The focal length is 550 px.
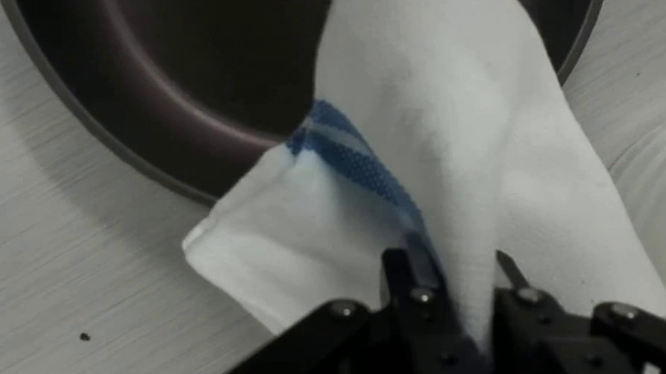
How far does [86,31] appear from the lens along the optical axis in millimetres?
295

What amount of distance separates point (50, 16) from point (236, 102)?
0.102 meters

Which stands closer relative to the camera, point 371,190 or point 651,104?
point 371,190

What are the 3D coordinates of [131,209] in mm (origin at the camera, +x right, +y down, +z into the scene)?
(-122, 14, 333)

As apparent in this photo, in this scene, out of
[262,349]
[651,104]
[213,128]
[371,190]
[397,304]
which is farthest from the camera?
[651,104]

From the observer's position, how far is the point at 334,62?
16.1cm

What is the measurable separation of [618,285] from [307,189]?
3.89 inches

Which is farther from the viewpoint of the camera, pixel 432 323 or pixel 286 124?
pixel 286 124

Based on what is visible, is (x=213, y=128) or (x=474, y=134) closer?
(x=474, y=134)

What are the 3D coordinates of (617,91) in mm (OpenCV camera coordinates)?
(191, -64, 369)

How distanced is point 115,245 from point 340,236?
0.710 feet

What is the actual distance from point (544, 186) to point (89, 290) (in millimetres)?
284

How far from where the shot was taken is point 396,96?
0.142 metres

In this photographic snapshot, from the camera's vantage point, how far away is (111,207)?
1.088ft

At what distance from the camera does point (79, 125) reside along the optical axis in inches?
12.61

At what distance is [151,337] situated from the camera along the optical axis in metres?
0.350

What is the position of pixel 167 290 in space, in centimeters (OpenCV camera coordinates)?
(-10.5, 6.6, 34.6)

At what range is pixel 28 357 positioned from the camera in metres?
0.340

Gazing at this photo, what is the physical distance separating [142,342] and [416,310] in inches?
10.95

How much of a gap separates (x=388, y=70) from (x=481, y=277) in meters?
0.058

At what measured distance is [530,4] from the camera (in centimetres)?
32.3

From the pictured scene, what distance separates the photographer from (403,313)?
4.74 inches

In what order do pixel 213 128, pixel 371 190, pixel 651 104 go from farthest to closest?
pixel 651 104, pixel 213 128, pixel 371 190
